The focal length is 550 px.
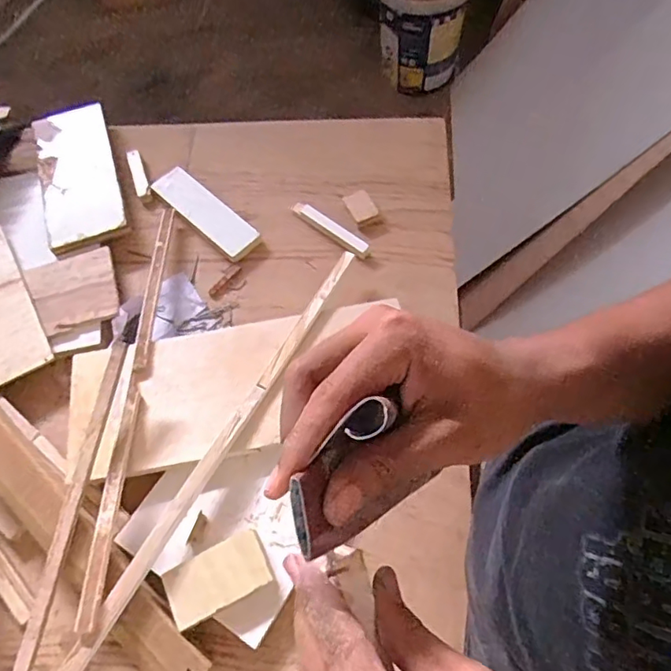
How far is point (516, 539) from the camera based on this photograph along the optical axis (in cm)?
43.3

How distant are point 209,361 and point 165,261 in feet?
0.63

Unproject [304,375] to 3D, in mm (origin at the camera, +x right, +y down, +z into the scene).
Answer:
(-15, 19, 261)

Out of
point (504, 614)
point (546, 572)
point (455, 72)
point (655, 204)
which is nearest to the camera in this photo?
point (546, 572)

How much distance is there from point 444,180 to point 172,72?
1.66 m

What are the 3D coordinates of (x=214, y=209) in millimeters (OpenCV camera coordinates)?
(-185, -194, 845)

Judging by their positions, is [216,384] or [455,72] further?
[455,72]

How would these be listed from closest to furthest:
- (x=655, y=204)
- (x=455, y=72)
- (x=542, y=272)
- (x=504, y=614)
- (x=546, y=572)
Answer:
(x=546, y=572) < (x=504, y=614) < (x=655, y=204) < (x=542, y=272) < (x=455, y=72)

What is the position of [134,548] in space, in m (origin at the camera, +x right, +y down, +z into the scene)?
(-0.229, 0.243, 0.628)

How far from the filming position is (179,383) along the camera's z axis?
0.70m

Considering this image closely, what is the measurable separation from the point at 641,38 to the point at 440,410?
3.913 ft

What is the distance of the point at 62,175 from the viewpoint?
0.86 meters

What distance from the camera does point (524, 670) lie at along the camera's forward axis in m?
0.41

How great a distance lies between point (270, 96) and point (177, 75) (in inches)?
14.76

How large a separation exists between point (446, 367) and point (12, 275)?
2.489ft

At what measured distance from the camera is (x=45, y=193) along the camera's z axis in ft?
2.80

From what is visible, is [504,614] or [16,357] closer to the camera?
[504,614]

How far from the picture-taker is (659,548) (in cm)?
32.0

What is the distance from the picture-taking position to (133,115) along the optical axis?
7.431 ft

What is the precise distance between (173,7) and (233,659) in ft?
6.59

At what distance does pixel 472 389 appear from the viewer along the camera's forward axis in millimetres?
250

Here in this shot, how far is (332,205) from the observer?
0.83 m

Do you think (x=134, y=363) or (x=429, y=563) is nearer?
(x=429, y=563)
